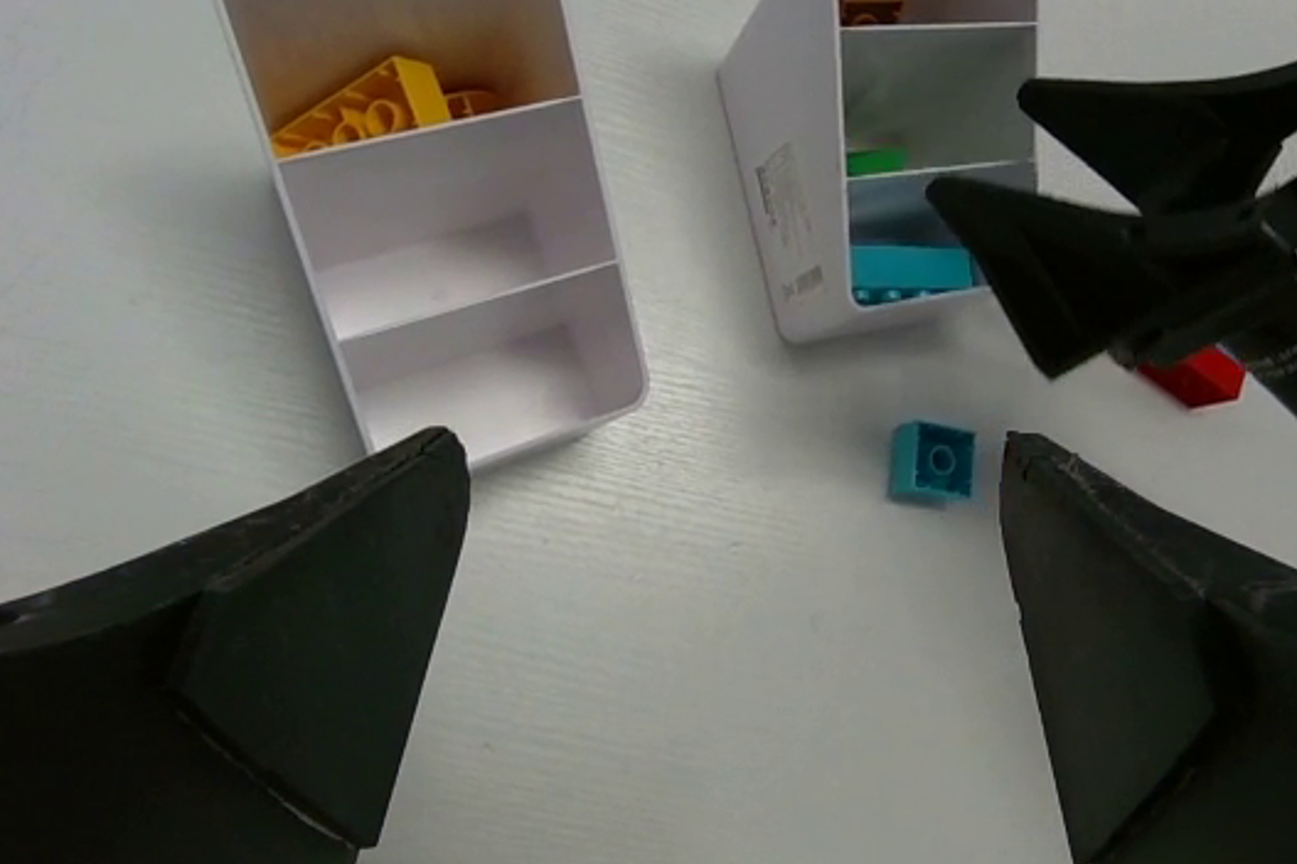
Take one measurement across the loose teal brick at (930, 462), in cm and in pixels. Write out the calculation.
Actual size: about 3.9 cm
Edges: (889, 462), (973, 462)
Apparent size = 973 - 889 = 84 px
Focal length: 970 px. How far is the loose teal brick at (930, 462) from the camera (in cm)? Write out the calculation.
Distance from the camera = focal length * actual size / apparent size = 970 * 3.9 / 84 = 45.0 cm
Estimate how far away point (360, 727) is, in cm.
11.2
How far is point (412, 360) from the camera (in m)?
0.35
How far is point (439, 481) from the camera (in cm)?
13.8
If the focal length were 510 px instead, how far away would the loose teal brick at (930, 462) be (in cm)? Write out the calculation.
Distance from the camera = focal length * actual size / apparent size = 510 * 3.9 / 84 = 23.7 cm
